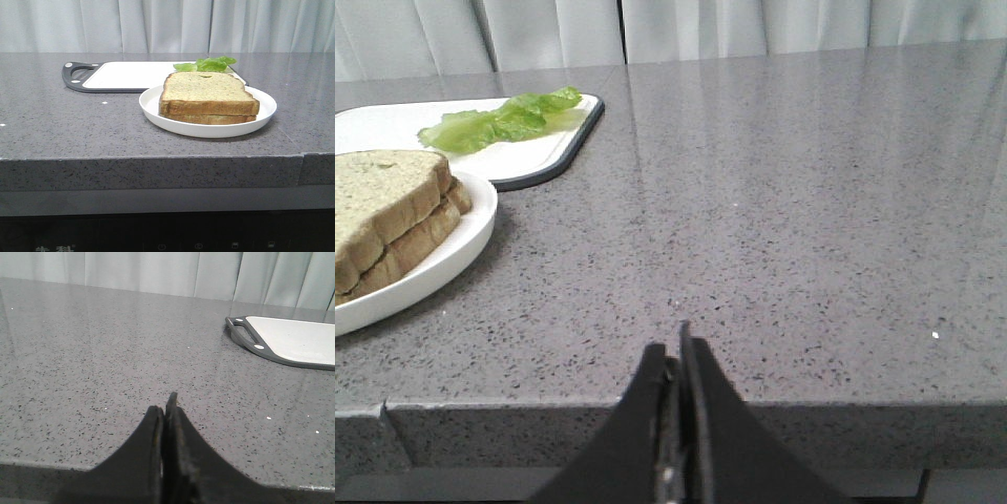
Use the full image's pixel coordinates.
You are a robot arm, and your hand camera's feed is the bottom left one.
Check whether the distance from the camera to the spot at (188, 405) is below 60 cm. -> yes
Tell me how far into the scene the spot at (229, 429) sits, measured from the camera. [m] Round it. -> Along the camera's viewing axis, the spot at (229, 429) is 0.23 m out.
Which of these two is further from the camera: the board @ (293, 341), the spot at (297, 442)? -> Depth comparison of the board @ (293, 341) and the spot at (297, 442): the farther is the board @ (293, 341).
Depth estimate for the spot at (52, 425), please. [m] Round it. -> The spot at (52, 425) lies at roughly 0.21 m from the camera.
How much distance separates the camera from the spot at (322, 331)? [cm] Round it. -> In this image, the depth of the spot at (322, 331) is roughly 52 cm.
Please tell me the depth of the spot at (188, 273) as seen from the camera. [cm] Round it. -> Looking through the camera, the spot at (188, 273) is about 72 cm away.
